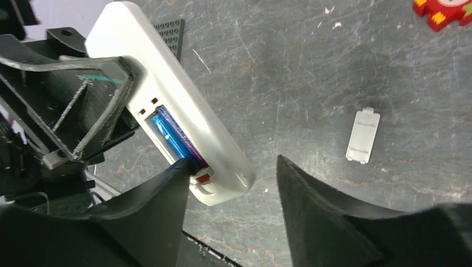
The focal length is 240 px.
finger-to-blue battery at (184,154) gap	3 centimetres
